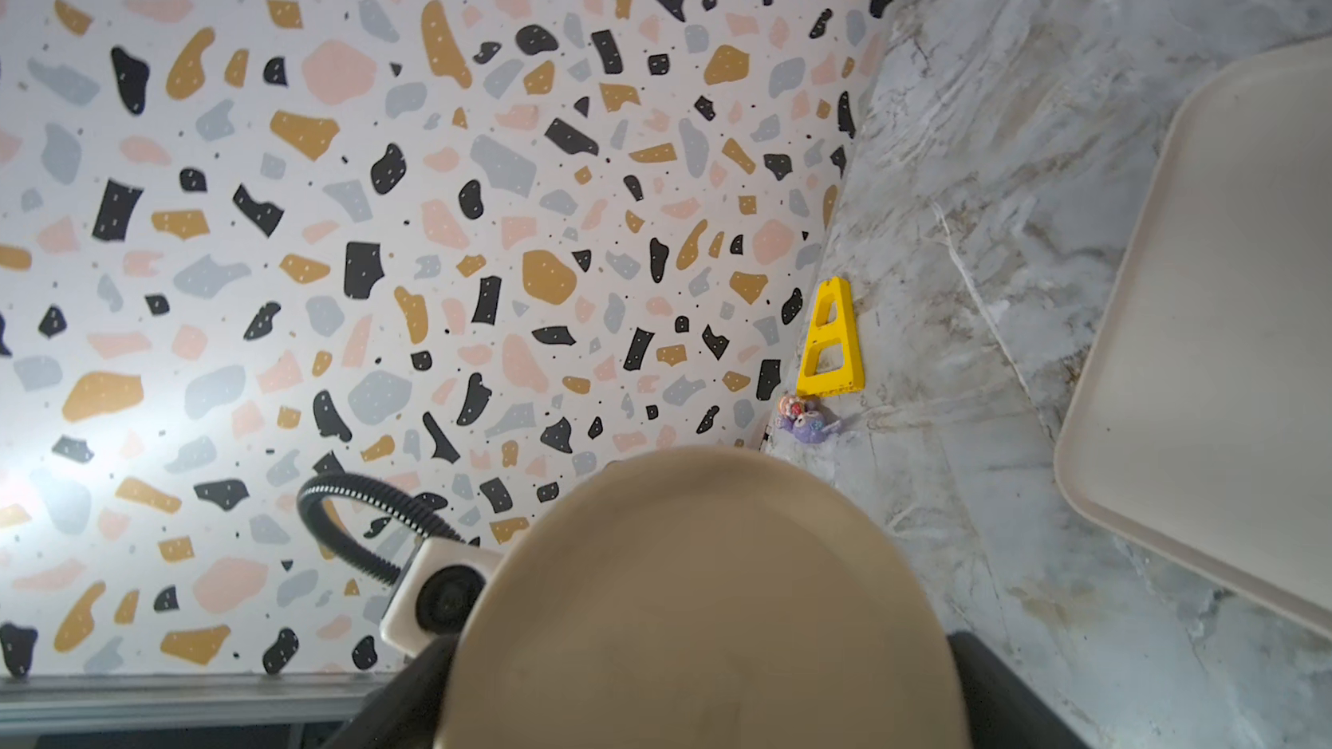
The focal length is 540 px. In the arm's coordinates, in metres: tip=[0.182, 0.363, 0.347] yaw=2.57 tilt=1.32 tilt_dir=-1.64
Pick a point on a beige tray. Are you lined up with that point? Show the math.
Beige tray: pixel (1270, 435)
Spot straight below the gripper: (707, 662)
Error right in the image ≈ 0.008 m
Error up in the image ≈ 0.108 m
Image right, in the arm's axes = (cos(yaw), sin(yaw)) = (cos(2.57), sin(2.57)) = (-0.841, 0.541)
Image up, in the arm's axes = (-sin(yaw), cos(yaw)) = (-0.541, -0.841)
Move = error right × image right + error up × image up = 0.008 × (-0.841, 0.541) + 0.108 × (-0.541, -0.841) = (-0.065, -0.086) m
Target = tip + move = (0.182, 0.363) + (-0.065, -0.086) = (0.117, 0.277) m
Distance to move = √((-0.065)² + (-0.086)²) = 0.108 m
Lined up (within 0.02 m)? 0.108 ≥ 0.02, so no
